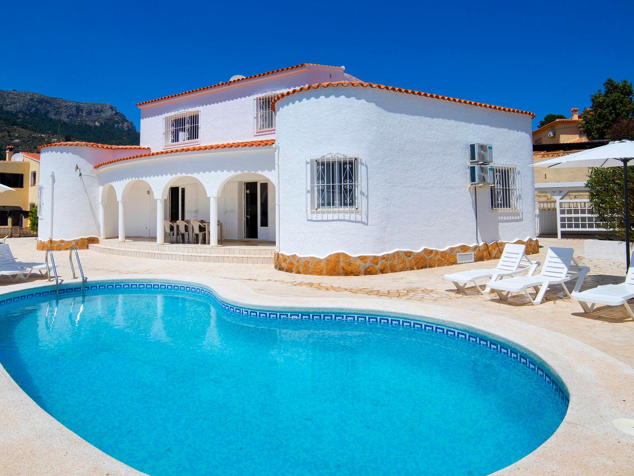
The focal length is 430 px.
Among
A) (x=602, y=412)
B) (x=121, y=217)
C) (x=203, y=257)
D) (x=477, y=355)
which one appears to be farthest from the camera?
(x=121, y=217)

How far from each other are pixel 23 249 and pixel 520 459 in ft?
73.2

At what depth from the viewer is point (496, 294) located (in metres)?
9.05

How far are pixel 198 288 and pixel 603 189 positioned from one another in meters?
14.6

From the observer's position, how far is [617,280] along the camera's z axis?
10.0 meters

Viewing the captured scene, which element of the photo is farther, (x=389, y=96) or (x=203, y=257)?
(x=203, y=257)

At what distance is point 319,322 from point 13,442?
5.37m

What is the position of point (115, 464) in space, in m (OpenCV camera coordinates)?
(-1.29, 1.44, 2.81)

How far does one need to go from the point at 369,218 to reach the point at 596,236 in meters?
16.1

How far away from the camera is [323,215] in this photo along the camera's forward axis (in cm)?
1223

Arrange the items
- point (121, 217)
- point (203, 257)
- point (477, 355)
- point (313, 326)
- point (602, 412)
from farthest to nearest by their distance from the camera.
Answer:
1. point (121, 217)
2. point (203, 257)
3. point (313, 326)
4. point (477, 355)
5. point (602, 412)

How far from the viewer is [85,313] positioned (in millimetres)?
9078

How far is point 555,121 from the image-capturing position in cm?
4927

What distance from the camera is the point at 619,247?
44.3 feet

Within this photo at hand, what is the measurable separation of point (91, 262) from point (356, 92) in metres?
11.0

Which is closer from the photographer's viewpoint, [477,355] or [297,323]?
[477,355]

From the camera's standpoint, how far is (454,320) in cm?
680

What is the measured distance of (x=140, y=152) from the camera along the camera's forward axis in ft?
67.9

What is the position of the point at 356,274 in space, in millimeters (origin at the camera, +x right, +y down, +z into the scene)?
(1067, 972, 12019)

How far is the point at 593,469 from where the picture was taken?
2810 mm

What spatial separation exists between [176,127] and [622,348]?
19.9 metres

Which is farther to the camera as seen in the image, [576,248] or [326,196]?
[576,248]

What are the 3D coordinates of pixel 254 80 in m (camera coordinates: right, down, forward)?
(-2.72, -6.83, 18.20)
